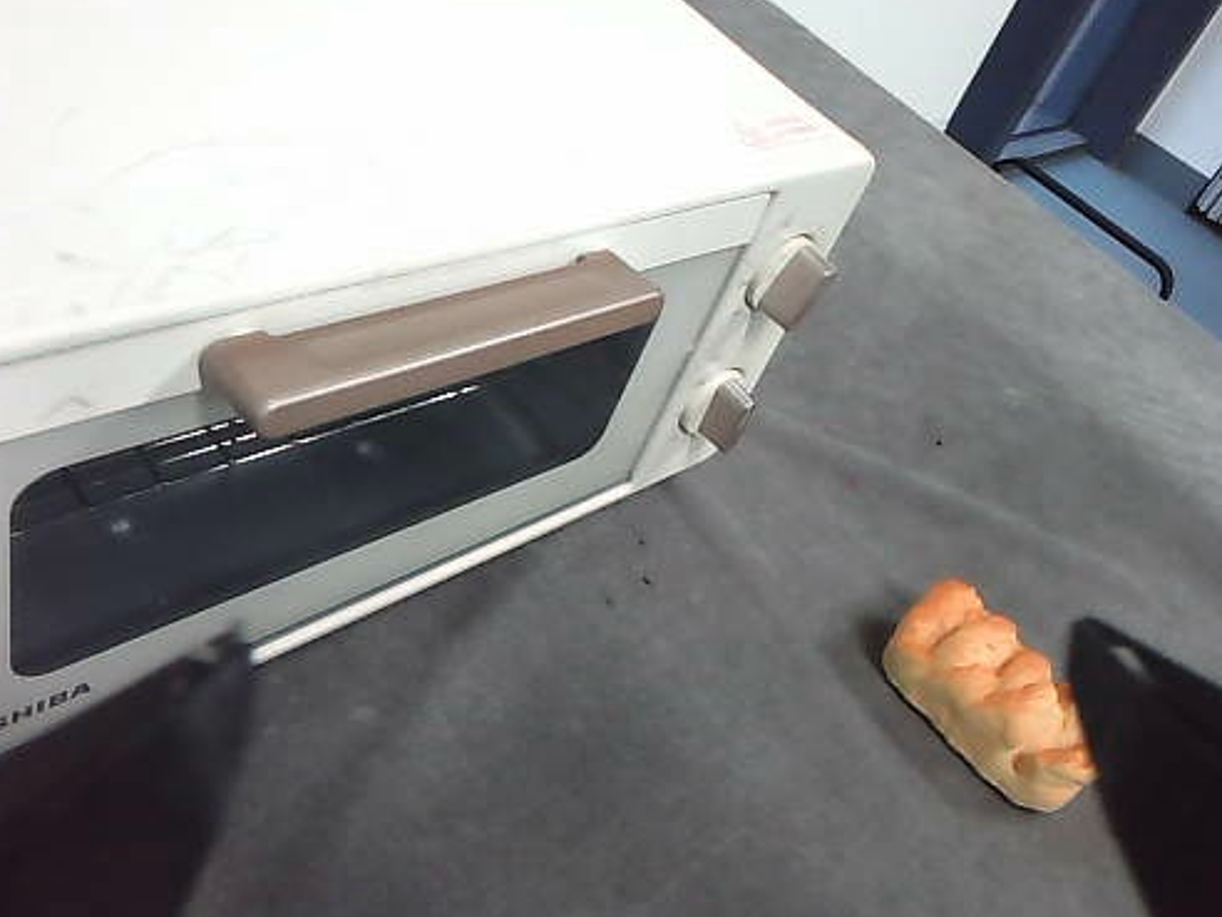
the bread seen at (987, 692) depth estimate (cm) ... 49.2
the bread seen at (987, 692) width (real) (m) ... 0.058
